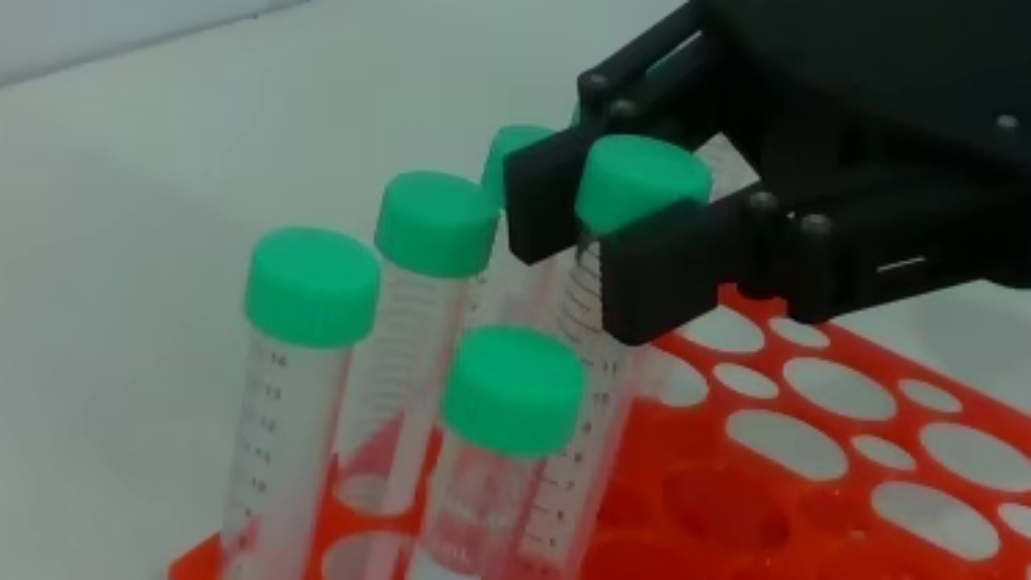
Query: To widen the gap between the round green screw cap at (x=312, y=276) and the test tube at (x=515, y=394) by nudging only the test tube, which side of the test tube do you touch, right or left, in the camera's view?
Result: Left
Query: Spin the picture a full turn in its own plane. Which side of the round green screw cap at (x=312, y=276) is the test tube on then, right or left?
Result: Right
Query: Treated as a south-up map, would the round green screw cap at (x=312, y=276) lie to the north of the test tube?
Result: No
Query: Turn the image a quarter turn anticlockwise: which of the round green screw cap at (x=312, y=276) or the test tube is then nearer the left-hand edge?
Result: The round green screw cap
